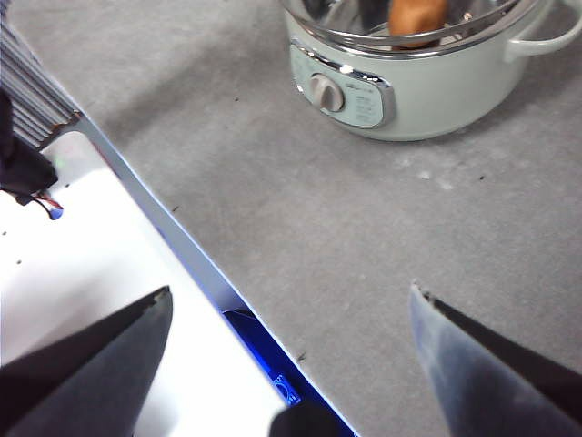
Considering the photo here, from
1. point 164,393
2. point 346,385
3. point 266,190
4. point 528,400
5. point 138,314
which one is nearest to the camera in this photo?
point 528,400

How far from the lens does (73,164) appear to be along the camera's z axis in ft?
1.707

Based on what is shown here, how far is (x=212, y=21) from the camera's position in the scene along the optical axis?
57.8cm

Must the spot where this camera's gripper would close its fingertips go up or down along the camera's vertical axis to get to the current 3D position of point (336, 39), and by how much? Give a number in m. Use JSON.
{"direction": "up", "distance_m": 0.178}

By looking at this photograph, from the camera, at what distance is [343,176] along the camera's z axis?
17.44 inches

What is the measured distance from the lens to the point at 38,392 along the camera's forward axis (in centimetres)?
6.9

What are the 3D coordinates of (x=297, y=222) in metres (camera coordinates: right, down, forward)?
(0.000, 0.006, 0.432)

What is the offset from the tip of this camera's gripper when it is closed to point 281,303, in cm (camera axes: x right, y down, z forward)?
(-1.7, 5.5, 27.6)

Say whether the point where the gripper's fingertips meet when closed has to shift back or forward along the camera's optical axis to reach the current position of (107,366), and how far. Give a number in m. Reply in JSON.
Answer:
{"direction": "back", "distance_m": 0.033}

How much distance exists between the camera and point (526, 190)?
0.396 m

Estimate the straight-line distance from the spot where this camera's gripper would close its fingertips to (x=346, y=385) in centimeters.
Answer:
26.6

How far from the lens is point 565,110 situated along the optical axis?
0.421 metres

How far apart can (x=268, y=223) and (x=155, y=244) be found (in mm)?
129

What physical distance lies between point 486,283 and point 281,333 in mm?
192

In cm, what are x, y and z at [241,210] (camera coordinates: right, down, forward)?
(-6.3, -0.7, 45.1)

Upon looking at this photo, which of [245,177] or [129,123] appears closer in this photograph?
[245,177]

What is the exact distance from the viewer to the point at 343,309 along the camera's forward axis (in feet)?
1.267

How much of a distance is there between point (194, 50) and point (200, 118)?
0.117 m

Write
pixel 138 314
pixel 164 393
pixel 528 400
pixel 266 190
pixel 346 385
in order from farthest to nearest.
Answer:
pixel 266 190, pixel 164 393, pixel 346 385, pixel 138 314, pixel 528 400

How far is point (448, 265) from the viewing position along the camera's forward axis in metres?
0.383

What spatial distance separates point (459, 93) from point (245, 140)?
24.0 centimetres

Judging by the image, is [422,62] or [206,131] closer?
[422,62]

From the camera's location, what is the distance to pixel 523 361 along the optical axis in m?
0.088

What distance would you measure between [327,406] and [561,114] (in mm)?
367

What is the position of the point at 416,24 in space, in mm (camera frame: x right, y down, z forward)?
(110, -181, 387)

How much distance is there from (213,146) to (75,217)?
7.19 inches

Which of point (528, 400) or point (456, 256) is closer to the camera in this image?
point (528, 400)
